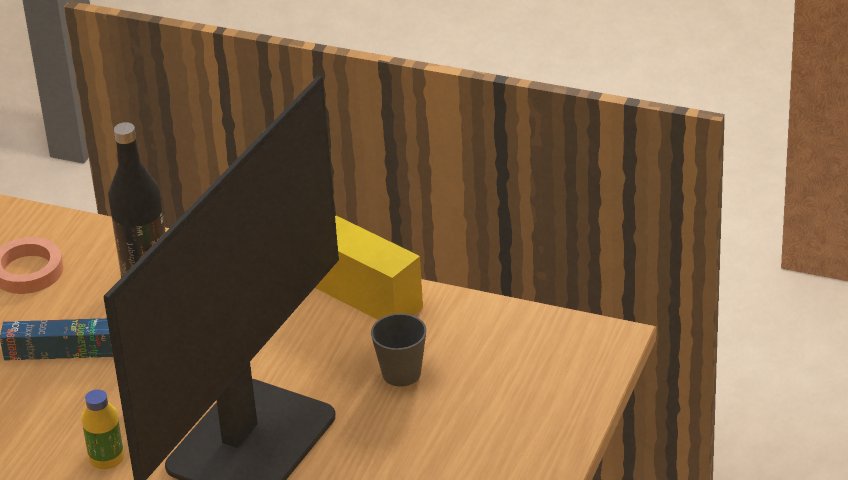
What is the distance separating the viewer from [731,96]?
17.654ft

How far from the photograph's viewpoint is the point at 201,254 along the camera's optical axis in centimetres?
322.7

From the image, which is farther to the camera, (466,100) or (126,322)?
(466,100)

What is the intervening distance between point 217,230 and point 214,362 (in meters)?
0.199

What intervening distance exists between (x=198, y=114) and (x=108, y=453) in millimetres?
867

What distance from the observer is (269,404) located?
355.7 centimetres

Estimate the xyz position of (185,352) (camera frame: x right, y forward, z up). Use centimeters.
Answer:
(-31.2, 325.9, -14.7)

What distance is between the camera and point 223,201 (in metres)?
3.242

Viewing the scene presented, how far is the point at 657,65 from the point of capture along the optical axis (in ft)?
18.001

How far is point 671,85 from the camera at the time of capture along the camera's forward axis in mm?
5424

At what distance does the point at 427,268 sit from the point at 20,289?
738mm

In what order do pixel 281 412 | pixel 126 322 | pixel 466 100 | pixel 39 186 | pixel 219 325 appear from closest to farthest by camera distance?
pixel 126 322, pixel 219 325, pixel 281 412, pixel 466 100, pixel 39 186

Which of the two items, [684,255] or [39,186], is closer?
[684,255]

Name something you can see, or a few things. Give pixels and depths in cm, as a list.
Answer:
- bottle [133, 202]: 364.5 cm
- block [373, 274]: 365.6 cm

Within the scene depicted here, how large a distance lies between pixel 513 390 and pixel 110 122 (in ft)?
3.404

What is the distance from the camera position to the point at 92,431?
3.440 metres

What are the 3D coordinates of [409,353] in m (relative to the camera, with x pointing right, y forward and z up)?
(-0.021, 3.541, -0.161)

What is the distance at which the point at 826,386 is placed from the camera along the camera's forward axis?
4.637 metres
